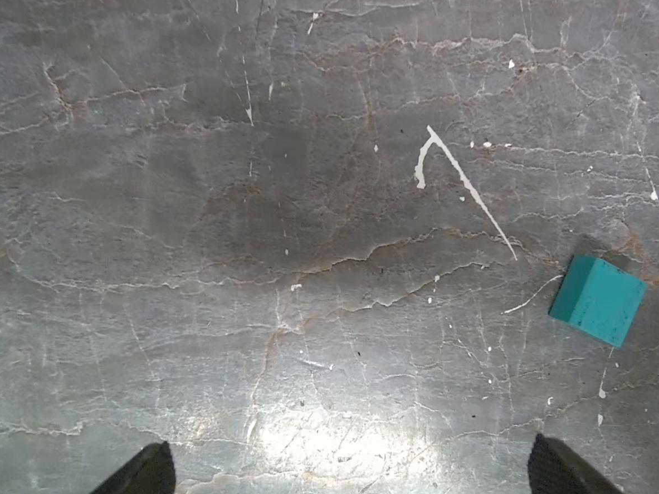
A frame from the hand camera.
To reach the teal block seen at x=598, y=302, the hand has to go right.
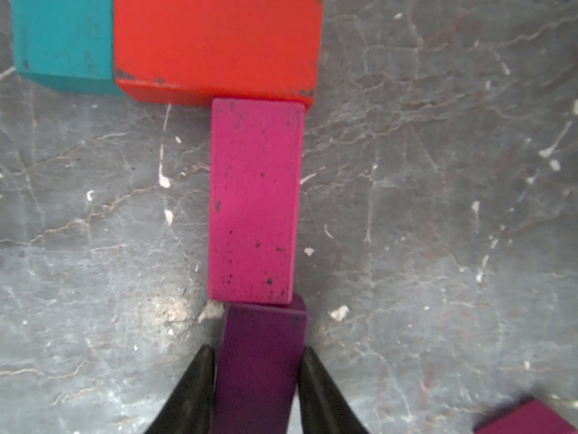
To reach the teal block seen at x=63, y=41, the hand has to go left.
